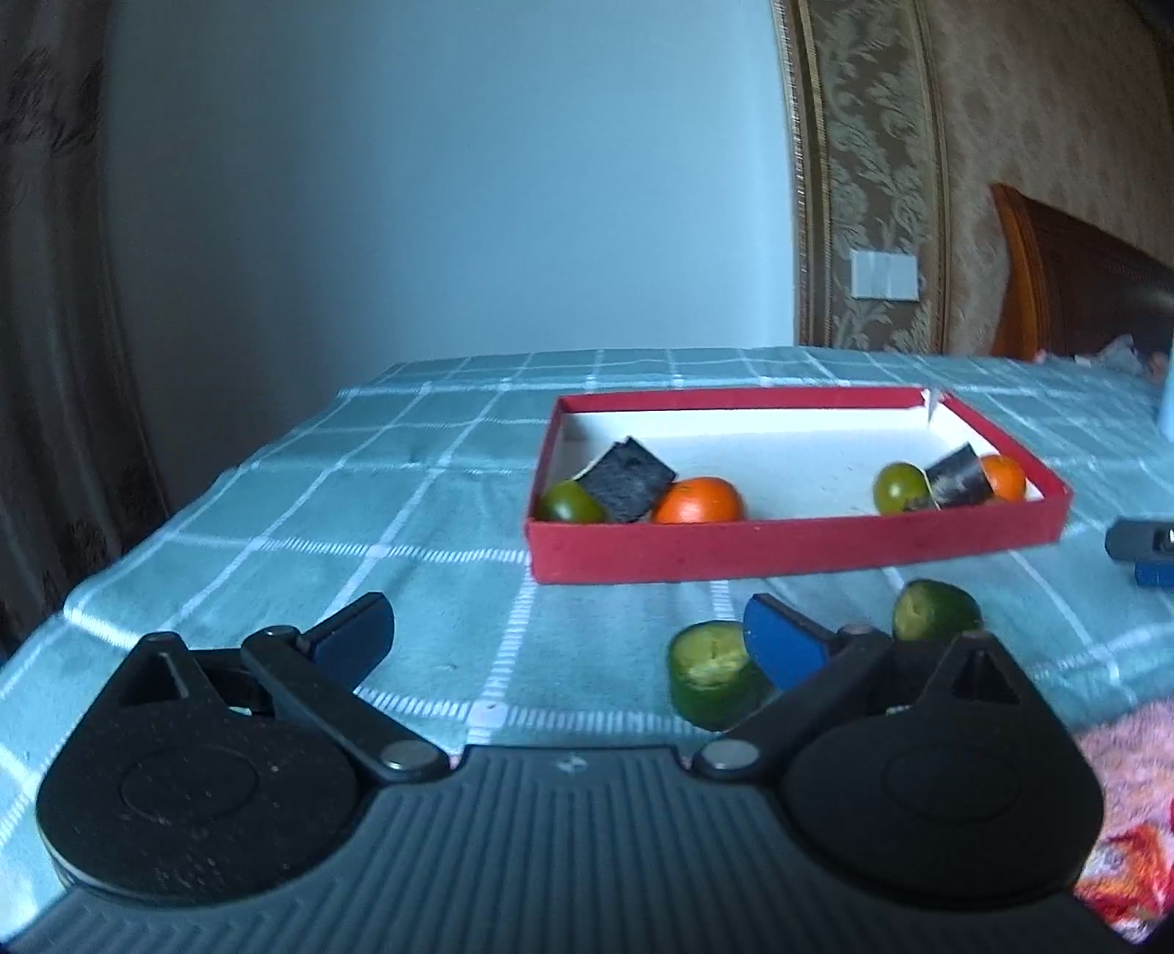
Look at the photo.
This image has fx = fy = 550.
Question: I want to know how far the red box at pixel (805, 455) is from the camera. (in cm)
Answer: Estimated at 36.0 centimetres.

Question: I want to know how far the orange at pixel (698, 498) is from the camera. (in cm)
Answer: Estimated at 24.0 centimetres.

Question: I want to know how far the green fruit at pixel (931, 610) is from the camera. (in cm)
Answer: Estimated at 17.5 centimetres.

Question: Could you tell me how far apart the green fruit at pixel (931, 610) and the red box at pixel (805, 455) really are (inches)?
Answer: My estimate is 7.8 inches.

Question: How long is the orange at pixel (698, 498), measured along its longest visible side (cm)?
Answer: I'd put the orange at pixel (698, 498) at 3.7 centimetres.

